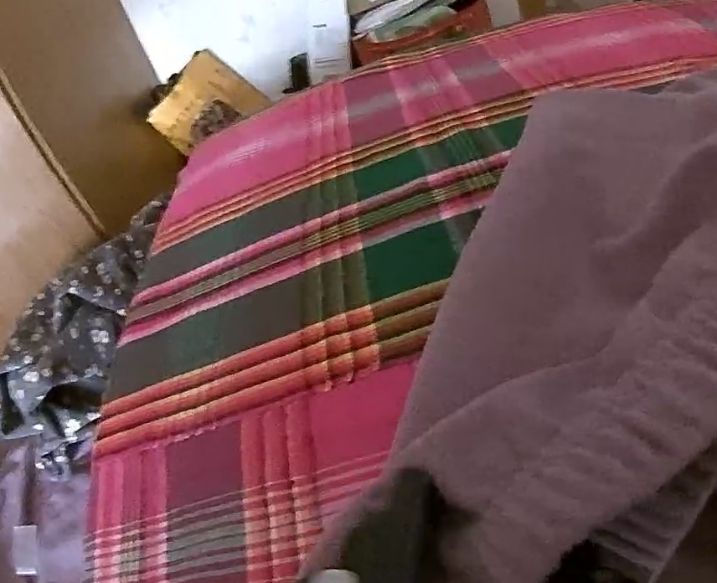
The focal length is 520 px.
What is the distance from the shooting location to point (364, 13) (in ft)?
3.40

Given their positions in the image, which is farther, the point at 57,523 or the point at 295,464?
the point at 57,523

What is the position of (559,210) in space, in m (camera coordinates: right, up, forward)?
(0.068, 0.029, 0.165)

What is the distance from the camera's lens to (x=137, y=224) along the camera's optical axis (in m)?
0.43

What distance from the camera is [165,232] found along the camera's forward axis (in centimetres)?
32.7

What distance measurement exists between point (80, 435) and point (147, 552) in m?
0.21

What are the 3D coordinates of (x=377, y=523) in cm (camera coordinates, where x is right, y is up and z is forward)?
(0.2, -4.4, 9.2)

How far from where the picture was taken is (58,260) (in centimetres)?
89.2

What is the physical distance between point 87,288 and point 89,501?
18.5 cm

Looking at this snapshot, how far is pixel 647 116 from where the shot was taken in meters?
0.17

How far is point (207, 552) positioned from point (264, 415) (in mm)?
53

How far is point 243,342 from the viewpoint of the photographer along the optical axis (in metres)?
0.21

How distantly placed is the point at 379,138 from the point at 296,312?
0.14 m

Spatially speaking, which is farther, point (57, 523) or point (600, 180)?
point (57, 523)

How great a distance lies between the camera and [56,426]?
0.30 m

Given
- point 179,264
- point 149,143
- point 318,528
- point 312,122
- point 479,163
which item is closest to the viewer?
point 318,528

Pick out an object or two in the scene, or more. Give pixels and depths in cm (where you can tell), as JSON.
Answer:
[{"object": "red basket", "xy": [424, 21], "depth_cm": 94.4}, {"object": "lilac garment", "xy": [5, 557]}, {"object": "plaid bed cover", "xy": [306, 306], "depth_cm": 21.4}]

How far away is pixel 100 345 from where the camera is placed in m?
0.33
